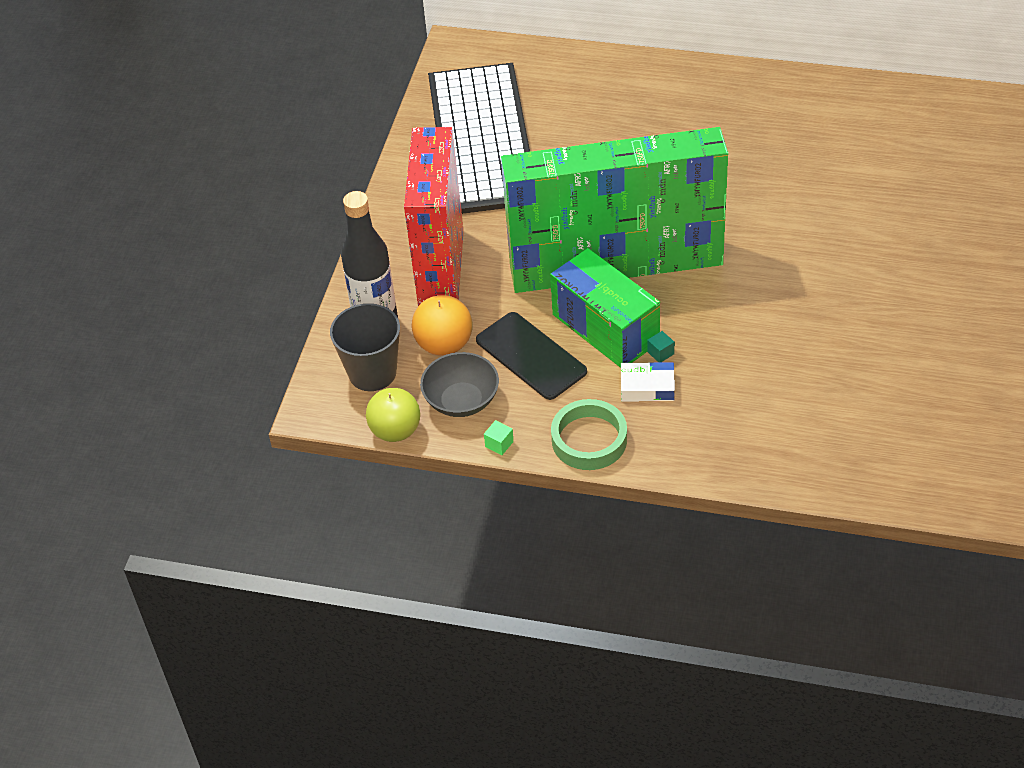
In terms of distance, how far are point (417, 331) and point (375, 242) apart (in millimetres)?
132

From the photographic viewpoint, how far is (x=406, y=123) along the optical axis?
268.4 cm

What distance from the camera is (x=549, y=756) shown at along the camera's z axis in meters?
2.03

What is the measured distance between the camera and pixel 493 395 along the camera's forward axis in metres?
2.29

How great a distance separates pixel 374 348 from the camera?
2.38m

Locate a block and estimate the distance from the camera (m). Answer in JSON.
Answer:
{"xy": [498, 437], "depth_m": 2.255}

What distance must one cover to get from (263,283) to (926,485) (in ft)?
5.36

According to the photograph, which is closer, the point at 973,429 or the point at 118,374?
the point at 973,429

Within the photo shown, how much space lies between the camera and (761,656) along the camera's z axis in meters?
2.87

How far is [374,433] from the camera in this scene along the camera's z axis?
7.446ft

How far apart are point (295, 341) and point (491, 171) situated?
2.949ft

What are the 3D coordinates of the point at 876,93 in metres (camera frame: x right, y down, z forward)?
(0.537, -0.428, 2.668)

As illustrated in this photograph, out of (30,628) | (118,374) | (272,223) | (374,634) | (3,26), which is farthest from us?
(3,26)

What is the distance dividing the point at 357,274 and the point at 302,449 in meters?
0.23

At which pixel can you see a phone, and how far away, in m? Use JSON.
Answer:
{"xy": [531, 355], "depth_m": 2.364}

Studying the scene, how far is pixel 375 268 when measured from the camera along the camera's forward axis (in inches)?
90.83

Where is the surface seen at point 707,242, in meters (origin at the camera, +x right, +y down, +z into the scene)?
(0.261, -0.189, 2.422)

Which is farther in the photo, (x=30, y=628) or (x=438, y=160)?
(x=30, y=628)

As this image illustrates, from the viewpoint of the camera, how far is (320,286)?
11.341 feet
